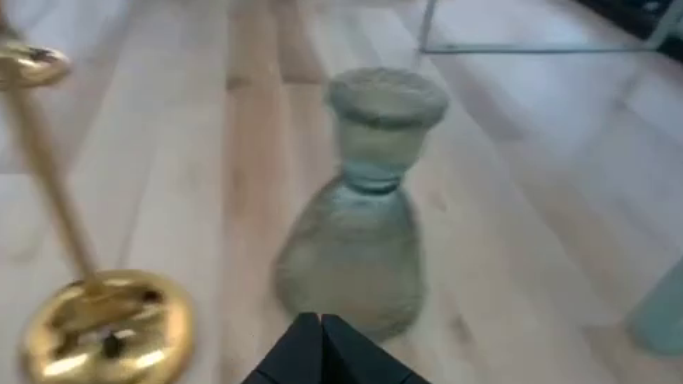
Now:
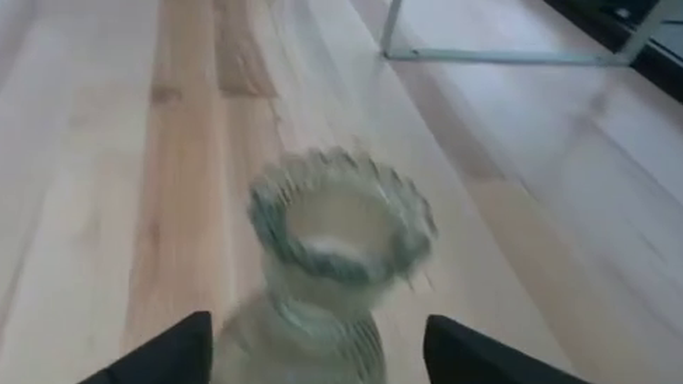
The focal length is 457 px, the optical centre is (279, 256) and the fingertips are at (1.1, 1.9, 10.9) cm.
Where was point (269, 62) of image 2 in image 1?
[323, 57]
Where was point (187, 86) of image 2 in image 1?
[255, 76]
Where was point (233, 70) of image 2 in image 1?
[293, 64]
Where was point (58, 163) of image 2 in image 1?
[159, 132]
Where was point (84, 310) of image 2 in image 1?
[190, 224]
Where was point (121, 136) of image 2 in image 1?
[204, 112]
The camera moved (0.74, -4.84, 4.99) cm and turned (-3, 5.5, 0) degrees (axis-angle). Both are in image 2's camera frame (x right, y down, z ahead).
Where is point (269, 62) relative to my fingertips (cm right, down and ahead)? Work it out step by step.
Same point in image 1: (323, 57)
Lens distortion: small
Without the rotation = (323, 57) rotated by (3, -5.5, 0) degrees = (280, 29)
Disparity in y = 29 - 62 = -33 px
Pixels from centre = 29 - 256 = -227 px
Depth = (focal length × move down - pixels from centre × move ahead) / disparity = (457 × (-4.84) - (-227) × 4.99) / (-33) = (-2211.88 - (-1132.73)) / (-33) = -1079.15 / (-33) = 32.7 cm
Right of the camera = (x - centre x) × depth / focal length = (269 - 279) × 32.7 / 457 = -0.7 cm
Down from the camera = (y - centre y) × depth / focal length = (62 - 256) × 32.7 / 457 = -13.9 cm
Offset = (right, down, depth) - fingertips = (-0.7, -13.9, 32.7) - (1.1, 1.9, 10.9) = (-1.8, -15.8, 21.8) cm
Between the fingers? no
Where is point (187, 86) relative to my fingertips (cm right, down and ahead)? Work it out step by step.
Same point in image 1: (255, 76)
Lens distortion: small
Without the rotation = (255, 76) rotated by (3, -5.5, 0) degrees = (210, 46)
Disparity in y = 46 - 86 = -40 px
Pixels from centre = 46 - 256 = -210 px
Depth = (focal length × move down - pixels from centre × move ahead) / disparity = (457 × (-4.84) - (-210) × 4.99) / (-40) = (-2211.88 - (-1047.9)) / (-40) = -1163.98 / (-40) = 29.1 cm
Right of the camera = (x - centre x) × depth / focal length = (187 - 279) × 29.1 / 457 = -5.9 cm
Down from the camera = (y - centre y) × depth / focal length = (86 - 256) × 29.1 / 457 = -10.8 cm
Offset = (right, down, depth) - fingertips = (-5.9, -10.8, 29.1) - (1.1, 1.9, 10.9) = (-7.0, -12.7, 18.2) cm
Between the fingers? no
